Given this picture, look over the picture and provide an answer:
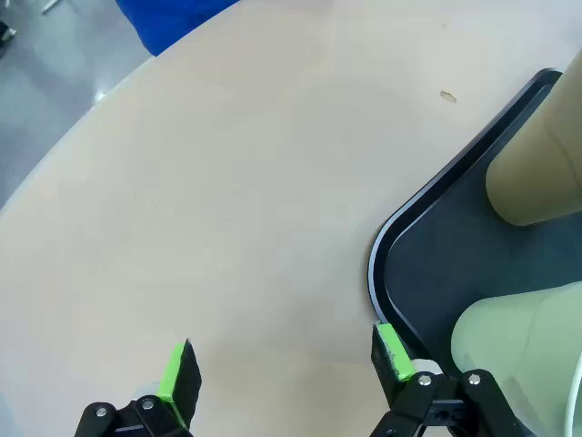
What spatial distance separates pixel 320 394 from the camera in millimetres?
228

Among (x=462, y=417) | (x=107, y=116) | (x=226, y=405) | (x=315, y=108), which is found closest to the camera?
(x=462, y=417)

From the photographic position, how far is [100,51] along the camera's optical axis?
1.41 metres

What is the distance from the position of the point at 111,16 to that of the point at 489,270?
211.4 cm

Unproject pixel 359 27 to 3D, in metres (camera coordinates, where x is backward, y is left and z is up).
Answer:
(-0.282, -0.070, 0.191)

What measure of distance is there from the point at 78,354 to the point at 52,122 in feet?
5.43

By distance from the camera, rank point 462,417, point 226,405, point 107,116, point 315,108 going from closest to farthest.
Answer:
1. point 462,417
2. point 226,405
3. point 315,108
4. point 107,116

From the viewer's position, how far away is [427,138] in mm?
255

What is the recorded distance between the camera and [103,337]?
10.01 inches

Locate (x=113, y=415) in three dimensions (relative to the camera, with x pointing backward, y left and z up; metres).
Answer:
(-0.077, 0.053, -0.058)

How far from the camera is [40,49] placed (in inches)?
59.55

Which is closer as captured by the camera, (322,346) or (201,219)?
(322,346)

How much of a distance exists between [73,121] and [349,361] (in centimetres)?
168.5

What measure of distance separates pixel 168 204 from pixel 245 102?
0.11 meters

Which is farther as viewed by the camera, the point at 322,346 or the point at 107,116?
the point at 107,116

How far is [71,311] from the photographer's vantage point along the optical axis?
262 millimetres

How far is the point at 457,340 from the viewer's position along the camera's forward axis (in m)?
0.21

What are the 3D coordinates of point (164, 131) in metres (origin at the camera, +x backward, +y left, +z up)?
(-0.283, 0.115, 0.083)

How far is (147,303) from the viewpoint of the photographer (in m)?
0.26

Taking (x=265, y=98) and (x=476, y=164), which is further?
(x=265, y=98)

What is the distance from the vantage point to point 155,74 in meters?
0.30

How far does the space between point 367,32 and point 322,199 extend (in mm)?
178

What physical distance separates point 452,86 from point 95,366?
0.42 metres
